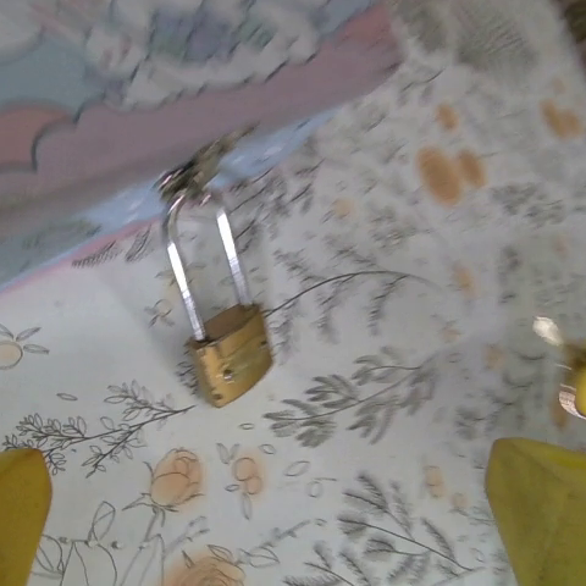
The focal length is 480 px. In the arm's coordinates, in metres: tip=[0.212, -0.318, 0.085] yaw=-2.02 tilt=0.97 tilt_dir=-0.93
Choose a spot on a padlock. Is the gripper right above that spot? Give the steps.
Padlock: pixel (227, 355)
Spot straight below the gripper: (140, 471)
Gap right in the image ≈ 0.020 m
Gap up in the image ≈ 0.035 m
Image right, in the arm's axes = (cos(yaw), sin(yaw)) = (cos(-2.02), sin(-2.02)) = (-0.434, -0.901)
Image up, in the arm's axes = (-sin(yaw), cos(yaw)) = (0.901, -0.434)
Move = gap right × image right + gap up × image up = 0.020 × (-0.434, -0.901) + 0.035 × (0.901, -0.434) = (0.023, -0.033) m
Target = tip + move = (0.212, -0.318) + (0.023, -0.033) = (0.235, -0.351) m
Distance to move = √(0.023² + (-0.033)²) = 0.040 m
Lined up (within 0.02 m)? 0.040 ≥ 0.02, so no
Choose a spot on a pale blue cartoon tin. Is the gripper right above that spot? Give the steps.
Pale blue cartoon tin: pixel (10, 134)
Spot straight below the gripper: (140, 471)
Gap right in the image ≈ -0.055 m
Gap up in the image ≈ 0.054 m
Image right, in the arm's axes = (cos(yaw), sin(yaw)) = (cos(-2.02), sin(-2.02)) = (-0.434, -0.901)
Image up, in the arm's axes = (-sin(yaw), cos(yaw)) = (0.901, -0.434)
Move = gap right × image right + gap up × image up = -0.055 × (-0.434, -0.901) + 0.054 × (0.901, -0.434) = (0.073, 0.026) m
Target = tip + move = (0.212, -0.318) + (0.073, 0.026) = (0.285, -0.292) m
Distance to move = √(0.073² + 0.026²) = 0.077 m
Lined up (within 0.02 m)? 0.077 ≥ 0.02, so no
